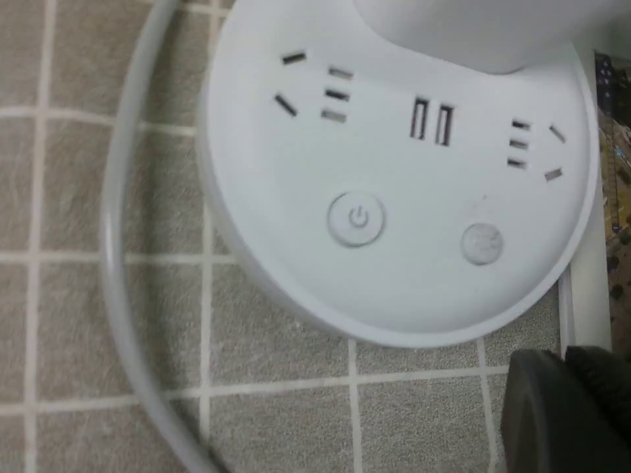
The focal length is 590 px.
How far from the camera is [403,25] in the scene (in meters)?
0.18

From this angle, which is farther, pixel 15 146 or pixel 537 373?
pixel 15 146

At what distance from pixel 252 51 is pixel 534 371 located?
0.12 meters

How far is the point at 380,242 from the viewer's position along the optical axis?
179mm

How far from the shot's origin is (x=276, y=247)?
0.17m

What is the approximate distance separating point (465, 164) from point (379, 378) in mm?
78

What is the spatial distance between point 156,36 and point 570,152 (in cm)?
14.5

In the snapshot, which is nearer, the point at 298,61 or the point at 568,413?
the point at 568,413

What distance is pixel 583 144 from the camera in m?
0.21

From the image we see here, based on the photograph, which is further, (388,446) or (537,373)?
(388,446)

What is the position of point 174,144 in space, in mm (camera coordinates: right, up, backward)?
(-45, 30, -194)

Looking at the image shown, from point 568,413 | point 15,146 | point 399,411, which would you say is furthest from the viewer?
point 399,411

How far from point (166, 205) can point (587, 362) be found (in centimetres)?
13.1

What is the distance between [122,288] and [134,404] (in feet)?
0.11

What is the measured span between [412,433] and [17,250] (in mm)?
138

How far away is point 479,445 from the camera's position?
21.2 cm

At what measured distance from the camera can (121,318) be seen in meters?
0.17

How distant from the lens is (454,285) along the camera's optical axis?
18.4cm

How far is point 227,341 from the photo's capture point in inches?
7.44

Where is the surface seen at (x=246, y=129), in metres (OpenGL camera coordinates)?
(-0.020, 0.031, -0.175)

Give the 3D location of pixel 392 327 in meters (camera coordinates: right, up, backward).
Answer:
(0.023, -0.027, -0.174)

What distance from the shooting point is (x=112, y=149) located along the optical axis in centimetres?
18.2

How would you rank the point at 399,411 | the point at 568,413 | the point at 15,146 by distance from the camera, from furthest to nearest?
the point at 399,411, the point at 15,146, the point at 568,413
